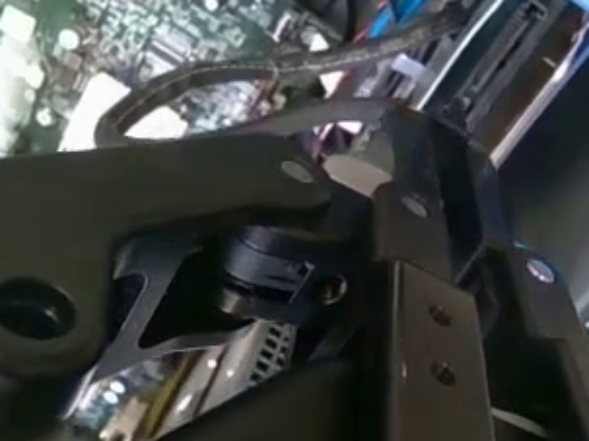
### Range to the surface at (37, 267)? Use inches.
About 3.1 inches.

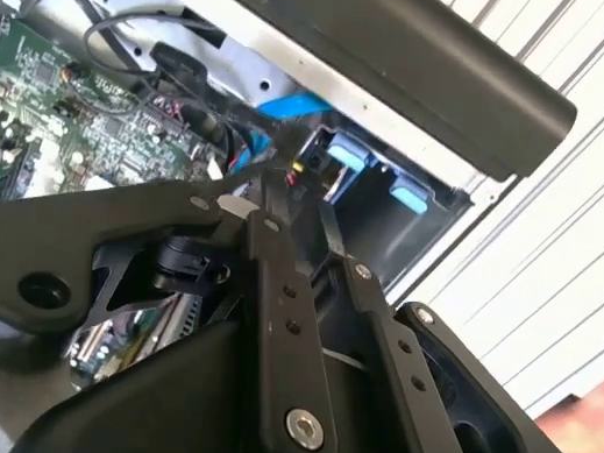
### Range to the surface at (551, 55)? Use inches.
About 12.2 inches.

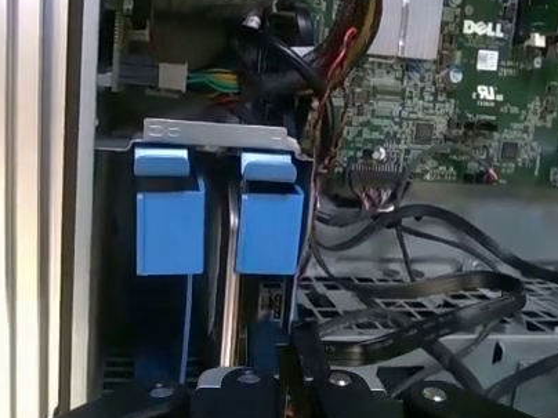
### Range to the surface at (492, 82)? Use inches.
About 13.0 inches.

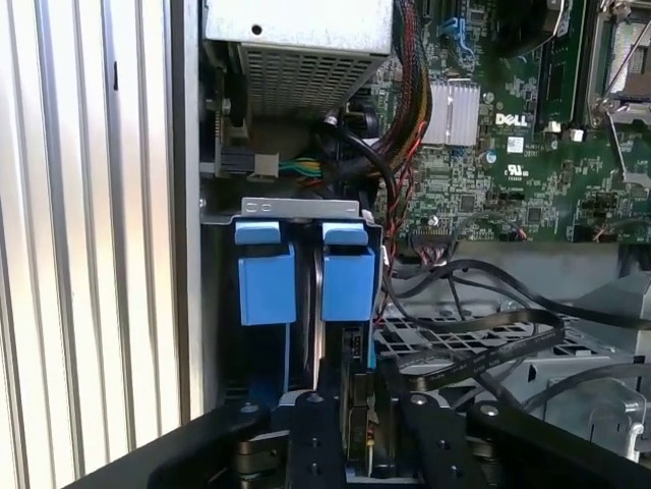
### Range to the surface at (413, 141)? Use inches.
About 9.0 inches.

